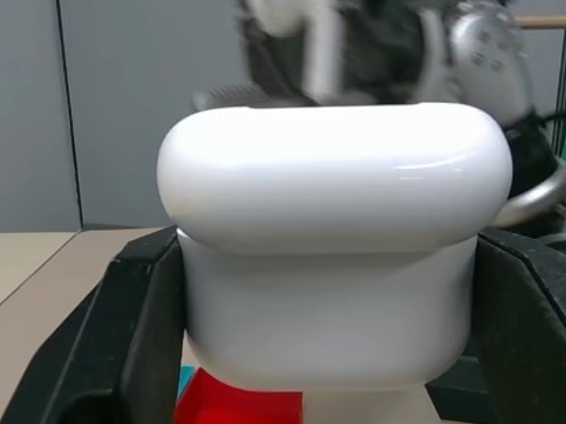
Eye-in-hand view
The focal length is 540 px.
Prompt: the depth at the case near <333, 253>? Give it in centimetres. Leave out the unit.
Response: 8.3

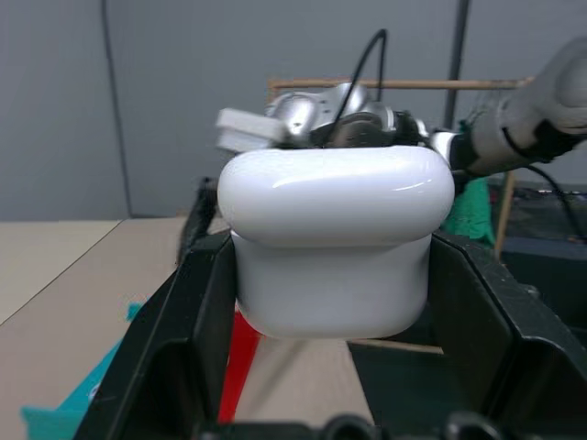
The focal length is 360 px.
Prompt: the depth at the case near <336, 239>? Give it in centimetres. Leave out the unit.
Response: 8.0

